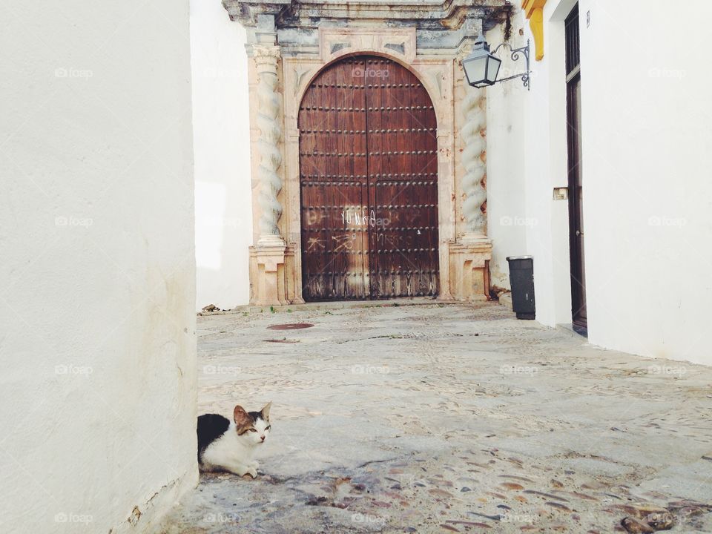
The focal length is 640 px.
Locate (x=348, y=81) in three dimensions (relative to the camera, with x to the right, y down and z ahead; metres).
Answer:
(-0.11, -2.55, 8.77)

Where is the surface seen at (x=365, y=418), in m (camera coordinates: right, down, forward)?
(0.04, 0.60, 2.51)

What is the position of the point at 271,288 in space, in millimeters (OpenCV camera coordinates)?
(-1100, 274, 8242)

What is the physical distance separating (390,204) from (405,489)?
7.24m

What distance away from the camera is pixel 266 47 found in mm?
8312

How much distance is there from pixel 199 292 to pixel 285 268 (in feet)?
3.78

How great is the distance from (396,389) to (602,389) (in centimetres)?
98

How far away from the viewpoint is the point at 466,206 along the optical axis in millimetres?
8555

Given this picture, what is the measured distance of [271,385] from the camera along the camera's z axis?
3254 millimetres

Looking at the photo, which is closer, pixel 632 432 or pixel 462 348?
pixel 632 432

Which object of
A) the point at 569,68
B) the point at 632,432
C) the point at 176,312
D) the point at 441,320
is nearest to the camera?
the point at 176,312

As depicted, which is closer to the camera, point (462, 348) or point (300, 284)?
point (462, 348)

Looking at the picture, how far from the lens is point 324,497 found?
168 cm

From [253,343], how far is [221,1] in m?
5.23

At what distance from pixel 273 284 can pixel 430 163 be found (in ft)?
9.03

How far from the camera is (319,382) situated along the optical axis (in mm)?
3340

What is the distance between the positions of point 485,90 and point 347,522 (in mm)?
7942

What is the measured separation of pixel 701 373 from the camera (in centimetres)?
323

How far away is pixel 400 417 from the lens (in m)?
2.52

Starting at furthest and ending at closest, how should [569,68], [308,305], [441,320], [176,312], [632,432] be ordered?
[308,305]
[441,320]
[569,68]
[632,432]
[176,312]

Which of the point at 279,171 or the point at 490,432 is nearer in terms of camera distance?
the point at 490,432

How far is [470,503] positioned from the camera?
1659mm

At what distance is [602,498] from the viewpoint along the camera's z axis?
66.0 inches
